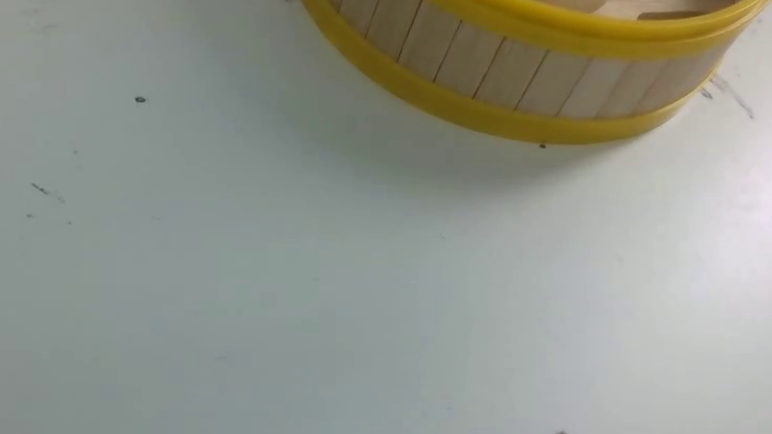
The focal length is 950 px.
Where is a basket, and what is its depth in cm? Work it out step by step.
Position in the image: (539, 73)
Opposite edges: (314, 19), (752, 19)
Span in the image = 752 - 314 = 438 px
True span ~ 18.4 cm
Depth = focal length * true span / span in the image = 950 * 18.4 / 438 = 39.9 cm
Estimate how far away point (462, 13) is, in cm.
37.4
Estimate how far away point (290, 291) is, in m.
0.36
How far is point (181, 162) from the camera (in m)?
0.38
